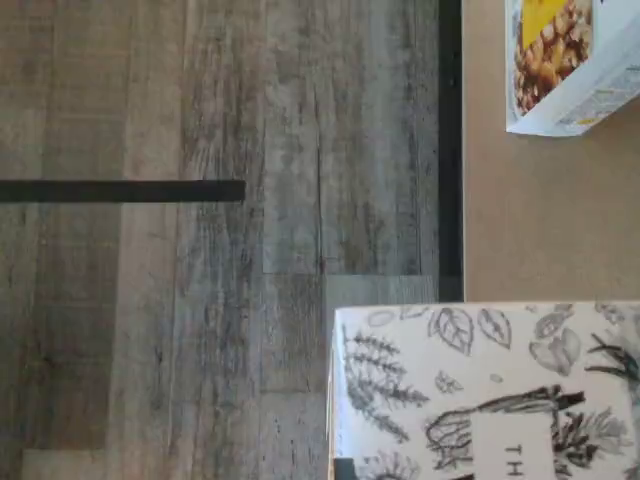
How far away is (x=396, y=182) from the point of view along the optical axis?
52.3cm

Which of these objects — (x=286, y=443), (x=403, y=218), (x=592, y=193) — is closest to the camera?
(x=592, y=193)

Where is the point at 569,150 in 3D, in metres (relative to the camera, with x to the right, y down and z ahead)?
(0.181, -0.075, 0.456)

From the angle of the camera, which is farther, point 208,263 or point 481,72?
point 208,263

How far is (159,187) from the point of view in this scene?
1.669 ft

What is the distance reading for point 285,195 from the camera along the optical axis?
51.4cm

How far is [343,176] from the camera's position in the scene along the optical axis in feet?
1.707

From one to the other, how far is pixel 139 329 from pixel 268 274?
11.3cm

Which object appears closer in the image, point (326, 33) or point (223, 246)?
point (223, 246)

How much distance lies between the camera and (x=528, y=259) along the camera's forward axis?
1.455 feet

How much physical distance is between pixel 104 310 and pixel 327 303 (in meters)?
0.181

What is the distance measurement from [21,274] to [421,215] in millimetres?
334

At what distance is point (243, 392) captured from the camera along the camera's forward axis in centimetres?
48.9

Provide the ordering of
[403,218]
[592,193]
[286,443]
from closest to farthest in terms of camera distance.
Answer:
1. [592,193]
2. [286,443]
3. [403,218]

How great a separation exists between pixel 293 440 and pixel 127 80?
1.093 ft

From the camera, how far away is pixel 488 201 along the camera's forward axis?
0.448 meters

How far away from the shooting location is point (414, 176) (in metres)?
0.524

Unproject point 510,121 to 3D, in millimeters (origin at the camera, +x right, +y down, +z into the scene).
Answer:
(135, -96, 448)

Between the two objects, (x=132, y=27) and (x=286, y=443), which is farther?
(x=132, y=27)

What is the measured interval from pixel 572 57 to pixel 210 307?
12.65 inches

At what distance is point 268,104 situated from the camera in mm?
525

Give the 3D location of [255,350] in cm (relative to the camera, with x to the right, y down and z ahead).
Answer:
(-6.0, 8.2, 49.4)

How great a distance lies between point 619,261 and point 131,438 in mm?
396
